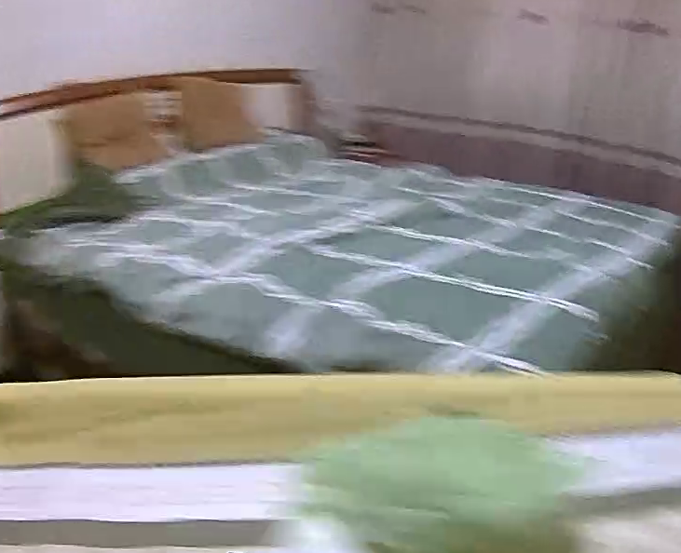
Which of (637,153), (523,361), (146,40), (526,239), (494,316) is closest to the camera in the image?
(523,361)

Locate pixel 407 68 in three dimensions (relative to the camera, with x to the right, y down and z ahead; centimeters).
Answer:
(35.0, -131.7, 343.4)

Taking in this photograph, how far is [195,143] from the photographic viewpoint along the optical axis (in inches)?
98.03

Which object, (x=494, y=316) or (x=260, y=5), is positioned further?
(x=260, y=5)

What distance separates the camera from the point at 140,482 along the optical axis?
13.62 inches

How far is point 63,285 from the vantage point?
141.9 cm

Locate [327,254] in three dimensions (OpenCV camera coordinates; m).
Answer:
(-0.031, -0.051, 1.329)

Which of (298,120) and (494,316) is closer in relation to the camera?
(494,316)

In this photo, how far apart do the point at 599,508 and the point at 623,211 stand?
1931 mm

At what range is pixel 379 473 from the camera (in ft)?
0.85

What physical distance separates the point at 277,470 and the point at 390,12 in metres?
3.58

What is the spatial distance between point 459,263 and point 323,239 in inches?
13.99

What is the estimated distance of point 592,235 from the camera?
158.5 centimetres

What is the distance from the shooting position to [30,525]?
0.31 meters

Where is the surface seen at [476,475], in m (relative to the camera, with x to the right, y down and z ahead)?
(0.060, 0.090, 0.242)

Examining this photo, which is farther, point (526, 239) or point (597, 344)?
point (526, 239)

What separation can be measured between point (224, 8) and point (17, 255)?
1669 millimetres

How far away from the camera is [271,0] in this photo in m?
2.88

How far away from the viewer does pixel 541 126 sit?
300.0cm

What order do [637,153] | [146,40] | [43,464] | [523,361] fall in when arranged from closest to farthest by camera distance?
[43,464]
[523,361]
[146,40]
[637,153]

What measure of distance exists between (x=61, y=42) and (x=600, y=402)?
2.48 m

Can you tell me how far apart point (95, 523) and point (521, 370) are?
64.4 centimetres

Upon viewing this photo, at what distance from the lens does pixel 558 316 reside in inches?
38.73
